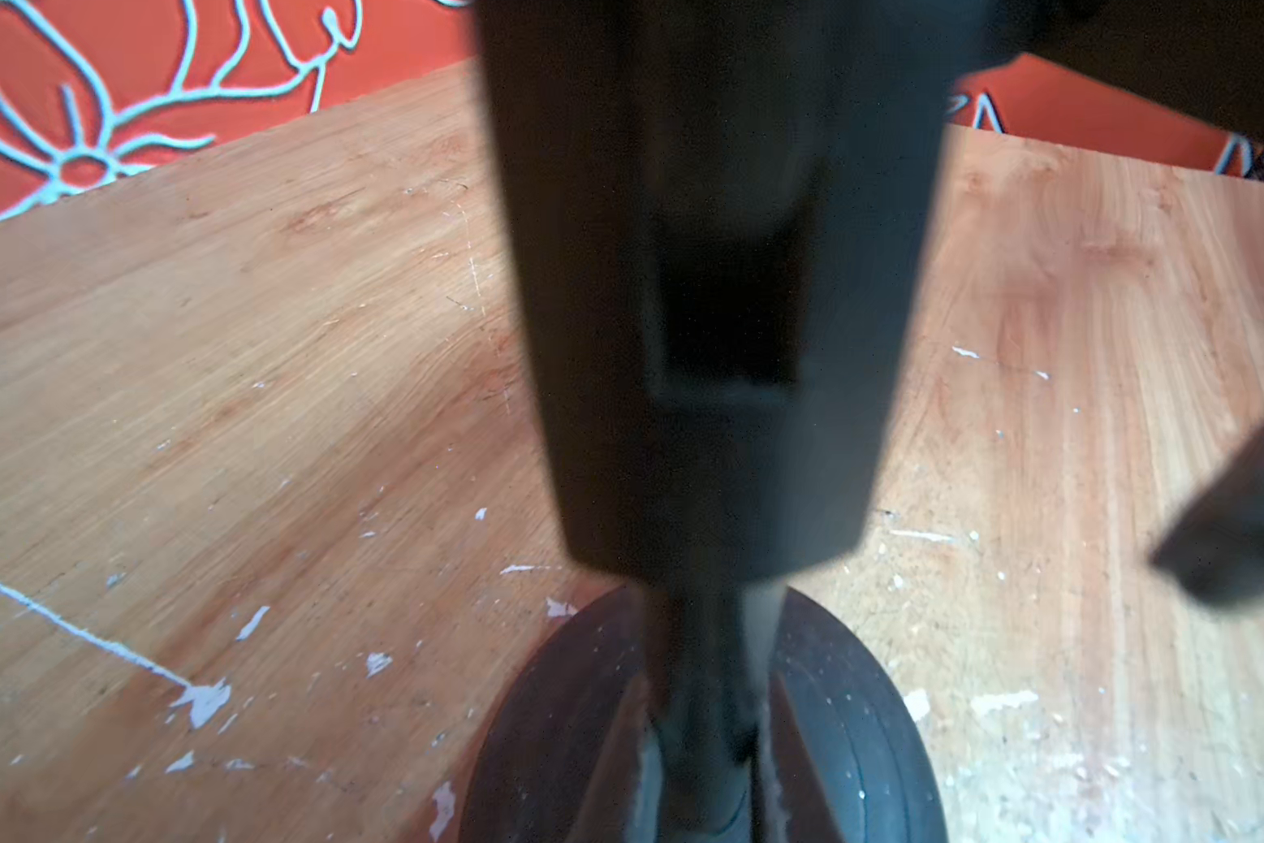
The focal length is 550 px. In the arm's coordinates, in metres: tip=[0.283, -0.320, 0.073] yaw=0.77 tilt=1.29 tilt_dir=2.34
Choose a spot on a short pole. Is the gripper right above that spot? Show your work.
Short pole: at (707, 664)
Where the gripper would land: (705, 802)
Error right in the image ≈ 0.001 m
Error up in the image ≈ -0.009 m, after correcting for the viewing angle (in raw pixels, the point is above the landing spot)
Image right, in the arm's axes = (cos(yaw), sin(yaw)) = (cos(0.77), sin(0.77)) = (0.718, 0.696)
Image up, in the arm's axes = (-sin(yaw), cos(yaw)) = (-0.696, 0.718)
Move = error right × image right + error up × image up = 0.001 × (0.718, 0.696) + (-0.009) × (-0.696, 0.718) = (0.007, -0.006) m
Goal = tip + move = (0.283, -0.320) + (0.007, -0.006) = (0.290, -0.326) m
Distance to move = √(0.007² + (-0.006)²) = 0.009 m
Lined up (within 0.02 m)? 0.009 < 0.02, so yes
